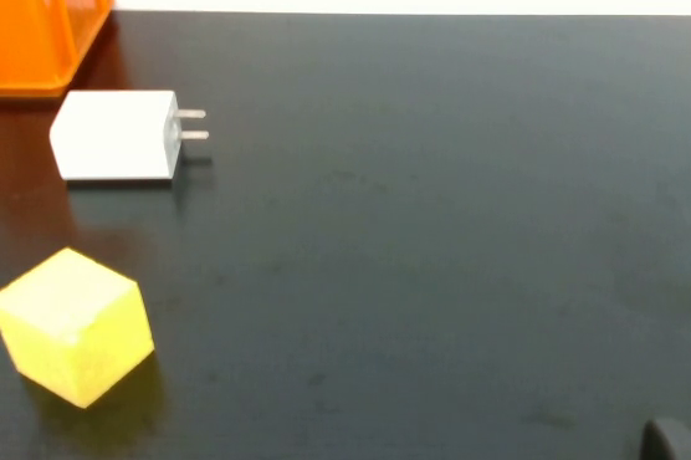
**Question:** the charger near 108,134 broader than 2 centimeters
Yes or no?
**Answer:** yes

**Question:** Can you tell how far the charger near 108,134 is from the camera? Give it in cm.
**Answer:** It's about 35.9 centimeters away.

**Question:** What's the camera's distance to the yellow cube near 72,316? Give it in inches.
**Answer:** I'd estimate 10.1 inches.

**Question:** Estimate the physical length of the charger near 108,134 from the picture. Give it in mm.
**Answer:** Around 74 millimeters, longest side.

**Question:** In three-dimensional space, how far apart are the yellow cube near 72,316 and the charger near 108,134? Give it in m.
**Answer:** About 0.133 meters apart.

